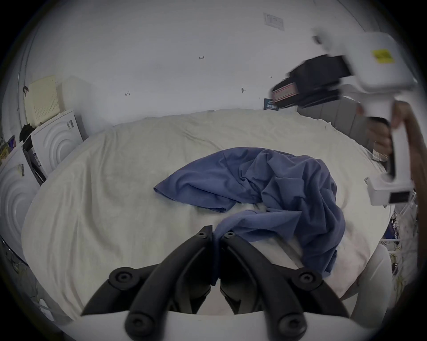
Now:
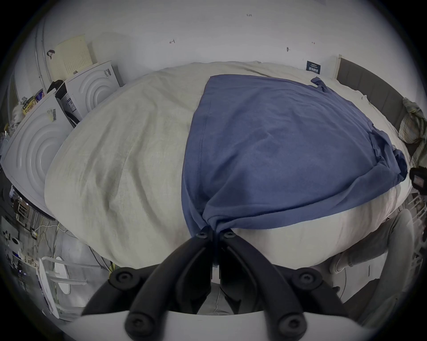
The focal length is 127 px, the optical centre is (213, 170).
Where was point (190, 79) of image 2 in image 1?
[119, 160]
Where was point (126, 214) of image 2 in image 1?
out of view
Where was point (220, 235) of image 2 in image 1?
on the gripper
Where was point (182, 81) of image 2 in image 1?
[112, 164]
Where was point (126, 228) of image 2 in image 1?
out of view
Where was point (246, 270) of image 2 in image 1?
on the gripper
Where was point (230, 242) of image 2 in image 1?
on the gripper
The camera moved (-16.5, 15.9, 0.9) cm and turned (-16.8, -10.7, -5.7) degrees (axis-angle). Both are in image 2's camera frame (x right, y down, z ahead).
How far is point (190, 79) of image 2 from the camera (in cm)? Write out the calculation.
Match in image 1: (119, 160)
Lens distortion: too large to triangulate
Estimated depth ≈ 38.1 cm
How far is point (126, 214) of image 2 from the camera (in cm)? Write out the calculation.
Match in image 1: out of view, so can't triangulate
Estimated depth ≈ 12.6 cm
